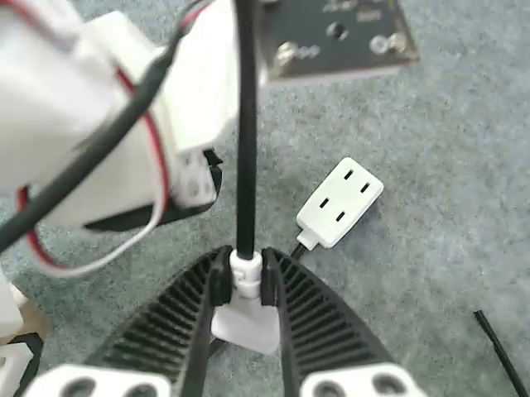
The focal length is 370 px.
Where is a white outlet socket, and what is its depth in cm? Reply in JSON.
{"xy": [339, 203], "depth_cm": 22.4}
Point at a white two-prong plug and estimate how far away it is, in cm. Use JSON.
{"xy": [246, 319], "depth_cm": 14.1}
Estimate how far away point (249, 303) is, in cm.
13.5
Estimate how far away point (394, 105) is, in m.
0.281
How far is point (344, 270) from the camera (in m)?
0.232
